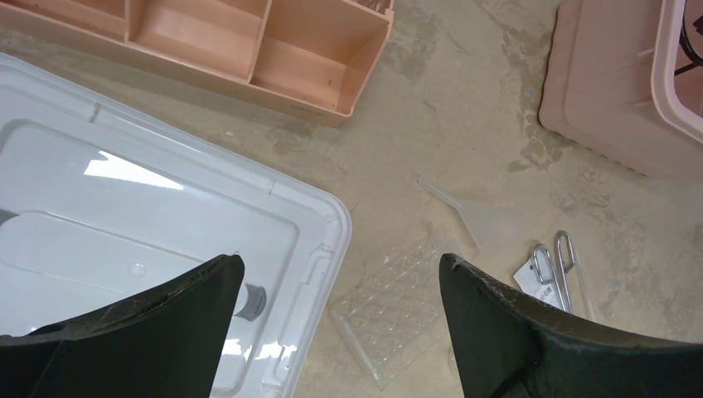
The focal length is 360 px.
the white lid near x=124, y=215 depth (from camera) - 26.2 centimeters
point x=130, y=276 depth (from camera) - 26.3 centimeters
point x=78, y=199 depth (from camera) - 25.1 centimeters
